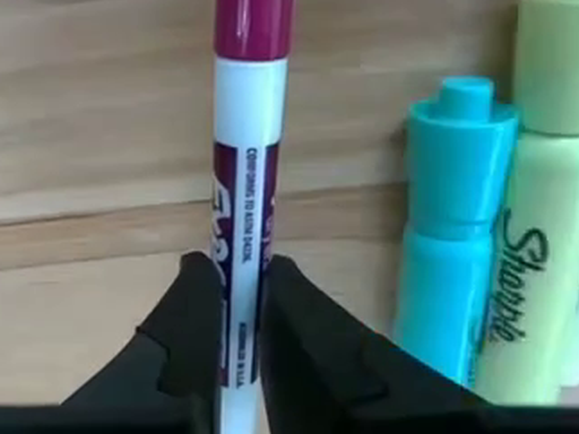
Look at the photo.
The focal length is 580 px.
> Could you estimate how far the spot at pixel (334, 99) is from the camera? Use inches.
4.7
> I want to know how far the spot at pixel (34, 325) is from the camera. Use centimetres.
13.9
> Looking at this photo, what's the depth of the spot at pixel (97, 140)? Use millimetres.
118
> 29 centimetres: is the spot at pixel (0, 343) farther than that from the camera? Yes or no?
no
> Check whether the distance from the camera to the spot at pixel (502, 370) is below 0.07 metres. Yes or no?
no
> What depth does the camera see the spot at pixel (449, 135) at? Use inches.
4.4
